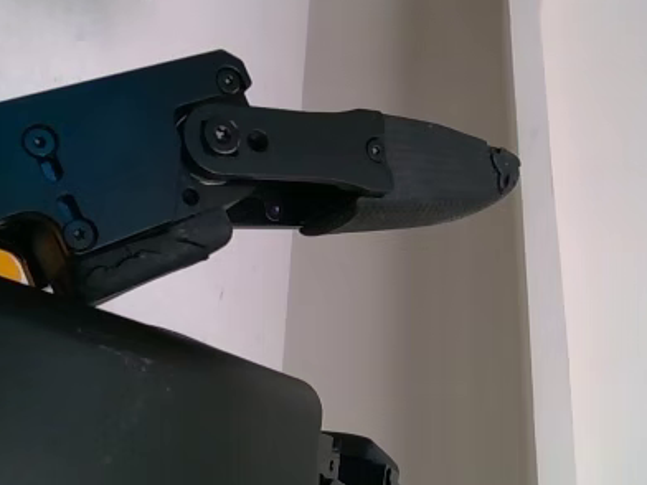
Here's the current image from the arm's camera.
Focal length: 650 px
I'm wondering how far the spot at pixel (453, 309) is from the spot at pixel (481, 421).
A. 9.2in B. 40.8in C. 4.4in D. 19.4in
C
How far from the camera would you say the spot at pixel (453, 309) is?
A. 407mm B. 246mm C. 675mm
C
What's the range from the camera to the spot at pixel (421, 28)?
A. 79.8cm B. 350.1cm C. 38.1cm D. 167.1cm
A
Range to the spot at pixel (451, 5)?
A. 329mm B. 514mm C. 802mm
C
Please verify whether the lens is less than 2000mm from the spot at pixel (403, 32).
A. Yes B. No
A
